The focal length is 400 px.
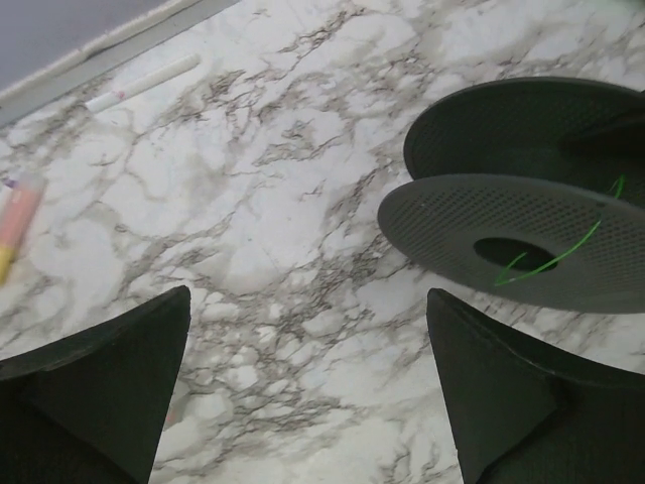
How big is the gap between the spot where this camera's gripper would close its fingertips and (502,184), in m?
0.121

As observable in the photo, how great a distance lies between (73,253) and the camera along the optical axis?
394mm

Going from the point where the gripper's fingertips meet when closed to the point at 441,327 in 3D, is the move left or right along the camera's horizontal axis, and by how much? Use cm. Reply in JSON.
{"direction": "right", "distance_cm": 4.5}

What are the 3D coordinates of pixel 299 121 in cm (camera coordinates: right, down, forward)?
(-2.7, -12.8, 40.2)

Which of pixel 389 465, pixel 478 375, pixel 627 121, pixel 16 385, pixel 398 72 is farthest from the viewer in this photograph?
pixel 398 72

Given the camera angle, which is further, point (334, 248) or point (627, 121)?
point (334, 248)

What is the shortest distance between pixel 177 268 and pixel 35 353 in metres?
0.316

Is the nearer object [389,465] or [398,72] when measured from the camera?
[389,465]

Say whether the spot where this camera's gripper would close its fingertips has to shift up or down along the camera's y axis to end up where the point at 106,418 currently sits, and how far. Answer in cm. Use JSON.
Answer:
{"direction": "down", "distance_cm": 2.1}

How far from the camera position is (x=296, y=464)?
1.216ft

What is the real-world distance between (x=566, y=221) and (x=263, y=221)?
0.267 meters

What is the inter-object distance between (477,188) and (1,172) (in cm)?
45.9

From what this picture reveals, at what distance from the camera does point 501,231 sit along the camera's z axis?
237 millimetres

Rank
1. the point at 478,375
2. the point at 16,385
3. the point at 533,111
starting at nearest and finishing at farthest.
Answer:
the point at 16,385 < the point at 478,375 < the point at 533,111

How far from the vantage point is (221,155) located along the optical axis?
0.401m

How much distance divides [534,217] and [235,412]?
312 mm

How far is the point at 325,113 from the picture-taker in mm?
403

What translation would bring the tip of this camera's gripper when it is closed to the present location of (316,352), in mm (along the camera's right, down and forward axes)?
(-2, 83, 231)

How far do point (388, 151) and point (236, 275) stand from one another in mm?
196

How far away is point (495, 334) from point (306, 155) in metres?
0.328

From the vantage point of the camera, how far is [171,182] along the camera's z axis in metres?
0.399

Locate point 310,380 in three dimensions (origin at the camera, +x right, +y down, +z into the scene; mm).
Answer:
(-14, 128, 378)

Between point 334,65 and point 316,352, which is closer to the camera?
point 316,352

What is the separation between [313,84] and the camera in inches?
15.98

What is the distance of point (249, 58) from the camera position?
0.410 meters

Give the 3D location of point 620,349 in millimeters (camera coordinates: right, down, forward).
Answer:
(283, 98, 375)

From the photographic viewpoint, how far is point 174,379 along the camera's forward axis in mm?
133
